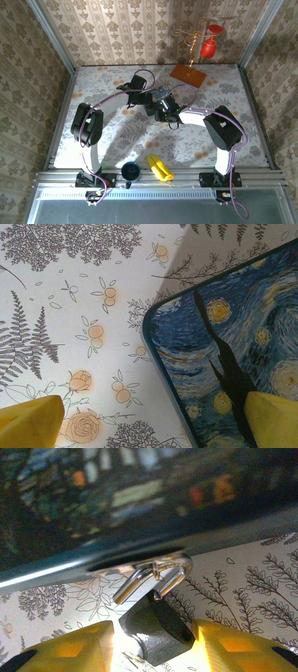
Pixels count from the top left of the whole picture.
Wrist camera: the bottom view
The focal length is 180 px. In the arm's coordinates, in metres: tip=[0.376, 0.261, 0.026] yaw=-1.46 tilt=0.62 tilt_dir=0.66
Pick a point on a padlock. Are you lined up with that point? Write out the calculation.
Padlock: pixel (157, 629)
Where the gripper would land if lowered vertically: (152, 629)
Gap right in the image ≈ 0.004 m
Gap up in the image ≈ 0.001 m
Image right, in the arm's axes = (cos(yaw), sin(yaw)) = (cos(-1.46), sin(-1.46)) = (0.111, -0.994)
Image up, in the arm's axes = (-sin(yaw), cos(yaw)) = (0.994, 0.111)
Move = gap right * image right + gap up * image up = 0.004 * (0.111, -0.994) + 0.001 * (0.994, 0.111) = (0.001, -0.004) m
Goal = tip + move = (0.376, 0.261) + (0.001, -0.004) = (0.377, 0.257) m
Distance to move = sqrt(0.001^2 + (-0.004)^2) = 0.004 m
Lined up (within 0.02 m)? 0.004 < 0.02, so yes
